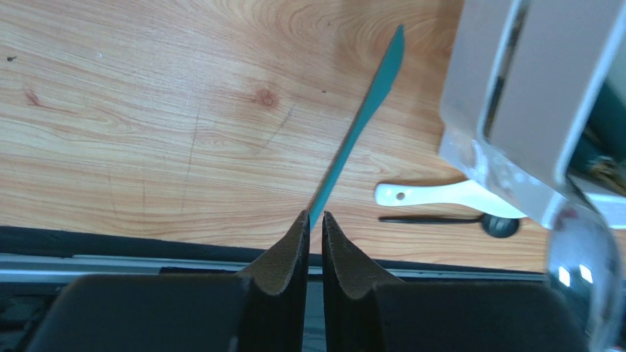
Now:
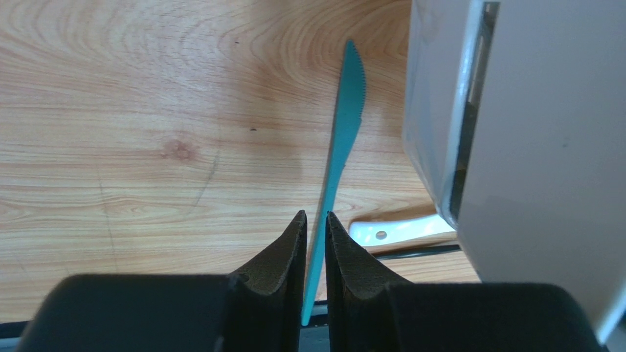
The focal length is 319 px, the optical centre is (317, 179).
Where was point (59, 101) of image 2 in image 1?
[193, 42]
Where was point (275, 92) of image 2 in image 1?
[346, 66]
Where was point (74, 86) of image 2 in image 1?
[207, 33]
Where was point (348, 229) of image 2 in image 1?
[374, 190]
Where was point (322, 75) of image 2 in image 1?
[380, 59]
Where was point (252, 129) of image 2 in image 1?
[323, 91]
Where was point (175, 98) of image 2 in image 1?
[275, 56]
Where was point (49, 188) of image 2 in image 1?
[158, 111]
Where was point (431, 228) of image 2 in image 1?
[439, 196]
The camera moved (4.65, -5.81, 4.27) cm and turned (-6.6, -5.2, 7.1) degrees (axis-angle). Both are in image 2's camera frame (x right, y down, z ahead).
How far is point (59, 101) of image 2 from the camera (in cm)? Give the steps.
Same point in image 1: (193, 42)
Lens distortion: small
Without the rotation = (193, 42) rotated by (6.6, 5.2, -7.1) degrees = (201, 17)
Parallax in x = 201 - 59 = 142 px
Pixels from centre = 201 - 317 = -116 px
Depth = (focal length × move right - pixels from centre × move ahead) / parallax = (319 × 4.65 - (-116) × 4.27) / 142 = (1483.35 - (-495.32)) / 142 = 1978.67 / 142 = 13.9 cm
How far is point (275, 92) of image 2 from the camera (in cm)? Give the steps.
Same point in image 1: (346, 66)
Lens distortion: small
Without the rotation = (346, 66) rotated by (6.6, 5.2, -7.1) degrees = (360, 16)
Parallax in x = 360 - 275 = 85 px
Pixels from centre = 360 - 317 = 43 px
Depth = (focal length × move right - pixels from centre × move ahead) / parallax = (319 × 4.65 - 43 × 4.27) / 85 = (1483.35 - 183.61) / 85 = 1299.74 / 85 = 15.3 cm
